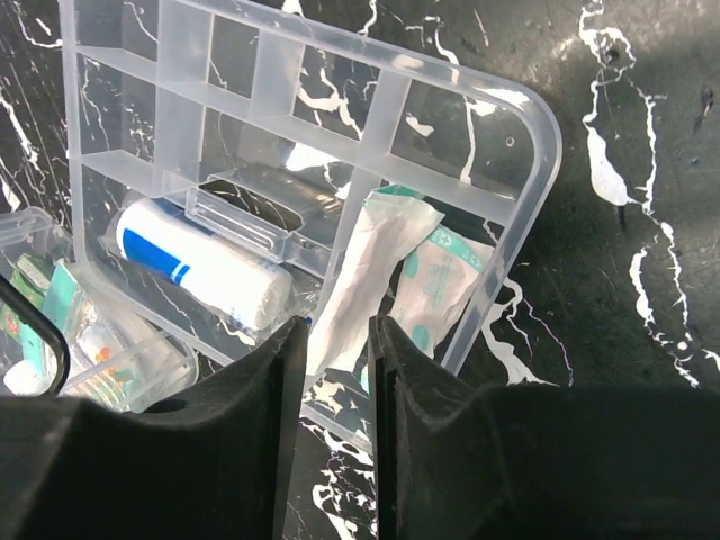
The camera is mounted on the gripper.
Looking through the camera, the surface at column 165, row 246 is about 195 mm away.
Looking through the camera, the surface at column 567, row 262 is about 154 mm away.
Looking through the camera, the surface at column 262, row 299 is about 187 mm away.
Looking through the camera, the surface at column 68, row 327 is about 250 mm away.
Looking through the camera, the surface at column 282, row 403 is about 97 mm away.
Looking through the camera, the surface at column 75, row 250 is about 280 mm away.
